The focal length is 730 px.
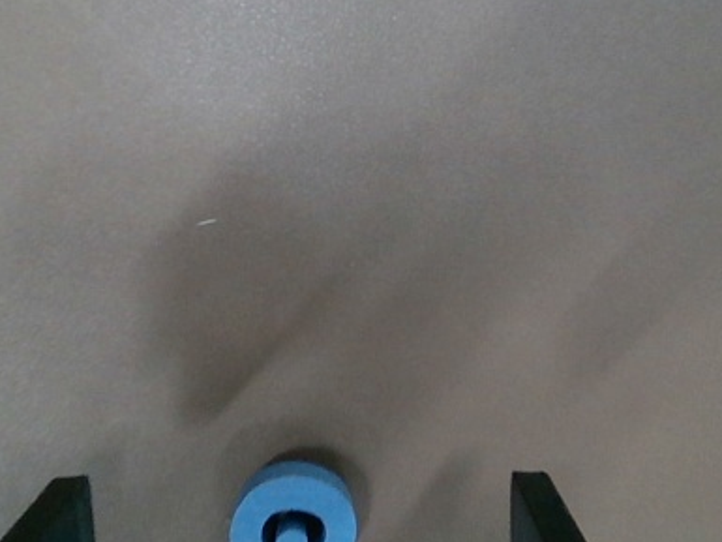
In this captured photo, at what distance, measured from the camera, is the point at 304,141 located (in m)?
0.168

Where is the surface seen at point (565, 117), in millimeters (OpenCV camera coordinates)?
(49, -37, 171)

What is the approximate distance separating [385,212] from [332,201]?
13 mm

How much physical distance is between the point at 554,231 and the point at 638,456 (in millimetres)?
65

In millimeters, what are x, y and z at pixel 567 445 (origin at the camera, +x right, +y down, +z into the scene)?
(53, 45, 190)

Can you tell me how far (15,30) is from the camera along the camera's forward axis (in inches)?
6.18

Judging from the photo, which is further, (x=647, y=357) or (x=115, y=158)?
(x=647, y=357)

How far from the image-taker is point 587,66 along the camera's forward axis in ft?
0.554

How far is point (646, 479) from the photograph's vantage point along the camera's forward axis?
194 mm

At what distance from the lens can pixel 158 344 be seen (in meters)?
0.175

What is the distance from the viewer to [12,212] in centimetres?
16.5

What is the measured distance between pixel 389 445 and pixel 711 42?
126 mm

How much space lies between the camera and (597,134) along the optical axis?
17.3cm

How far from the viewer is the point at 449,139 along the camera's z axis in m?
0.170

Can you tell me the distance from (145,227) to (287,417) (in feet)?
0.190

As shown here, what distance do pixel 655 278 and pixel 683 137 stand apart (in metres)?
0.035

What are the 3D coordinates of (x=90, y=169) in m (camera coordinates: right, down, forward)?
(-0.062, -0.023, 0.165)

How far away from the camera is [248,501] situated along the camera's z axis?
0.177 metres

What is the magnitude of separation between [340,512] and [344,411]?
0.024 meters

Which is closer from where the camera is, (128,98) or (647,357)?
(128,98)
